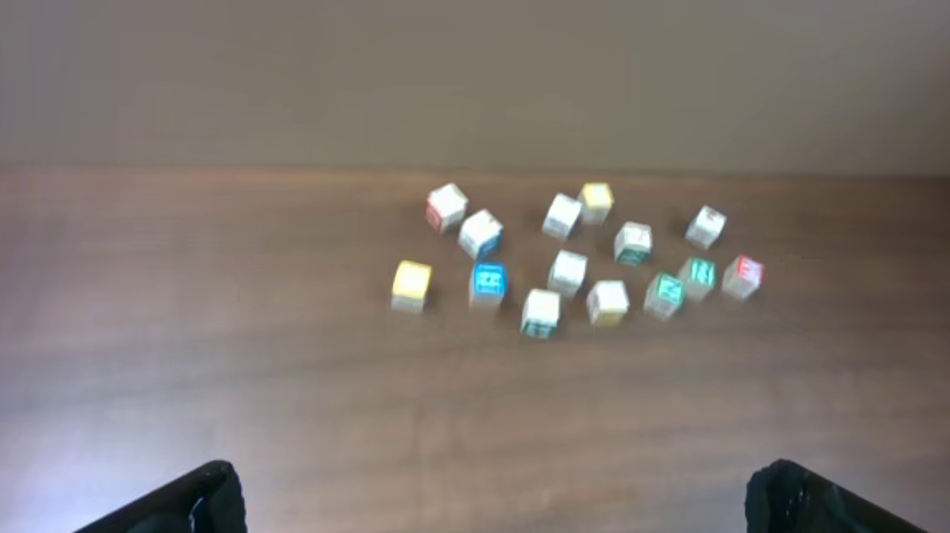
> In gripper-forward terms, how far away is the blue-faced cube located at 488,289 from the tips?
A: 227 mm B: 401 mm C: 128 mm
B
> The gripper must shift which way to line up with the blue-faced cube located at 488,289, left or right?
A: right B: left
B
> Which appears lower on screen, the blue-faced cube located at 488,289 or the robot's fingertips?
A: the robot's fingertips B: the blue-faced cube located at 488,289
A
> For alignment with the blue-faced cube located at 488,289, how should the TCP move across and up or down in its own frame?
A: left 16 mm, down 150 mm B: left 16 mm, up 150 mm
A
